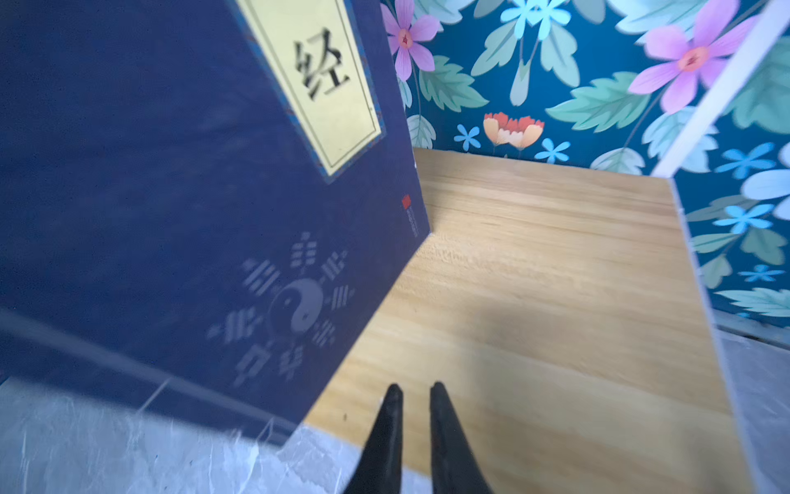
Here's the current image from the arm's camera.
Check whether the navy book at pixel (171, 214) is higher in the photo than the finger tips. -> yes
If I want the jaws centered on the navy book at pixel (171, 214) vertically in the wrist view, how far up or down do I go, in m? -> up by 0.060m
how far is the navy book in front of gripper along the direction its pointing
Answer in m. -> 0.006m
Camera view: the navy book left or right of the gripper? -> left
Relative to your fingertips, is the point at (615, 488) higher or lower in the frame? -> lower
